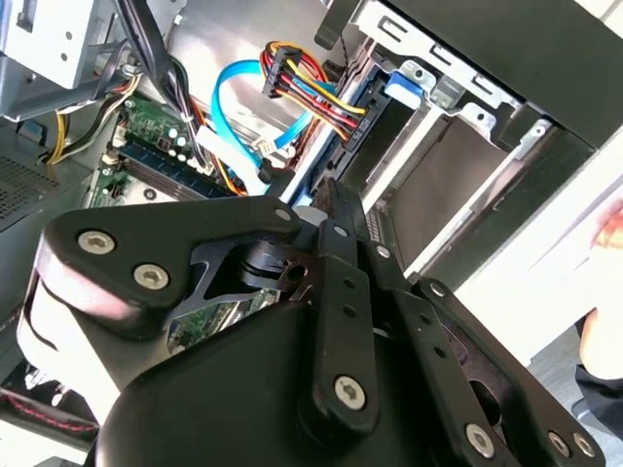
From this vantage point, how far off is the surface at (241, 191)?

From the lens, the surface at (241, 191) is about 12.9 inches away.

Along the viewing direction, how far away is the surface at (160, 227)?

The distance between the camera and the surface at (160, 227) comes out to 3.3 inches.

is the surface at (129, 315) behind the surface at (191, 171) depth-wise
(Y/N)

N.

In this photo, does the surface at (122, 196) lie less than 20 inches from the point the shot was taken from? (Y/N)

Y.

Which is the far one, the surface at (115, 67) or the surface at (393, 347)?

Comparing the surface at (393, 347) and the surface at (115, 67), the more distant object is the surface at (115, 67).

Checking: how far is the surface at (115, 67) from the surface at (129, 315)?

The distance of the surface at (115, 67) from the surface at (129, 315) is about 9.6 inches.

